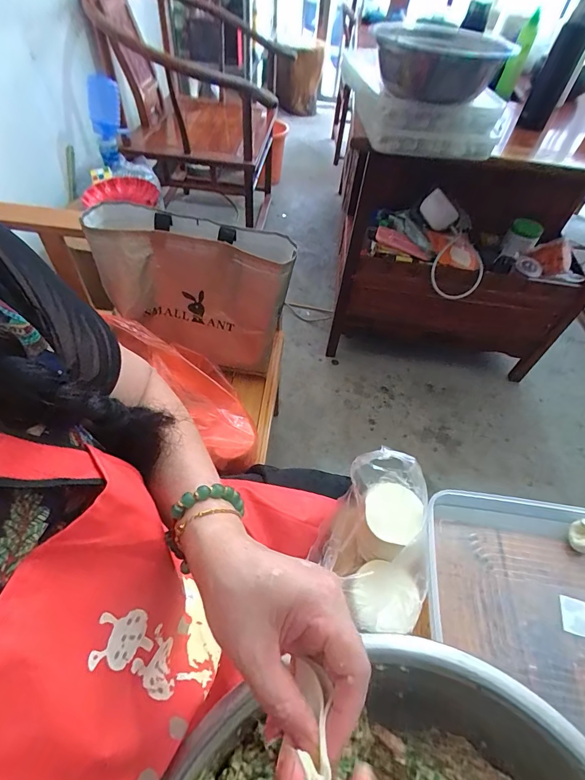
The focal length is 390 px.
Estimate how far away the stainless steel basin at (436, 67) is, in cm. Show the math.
Edges: (372, 30), (516, 52)
True size ≈ 25.2 cm
Size in pixels = √((516 − 372)² + (52 − 30)²) = 146 px
Depth = focal length × true size ÷ size in pixels = 390 × 25.2 ÷ 146 = 67.3 cm
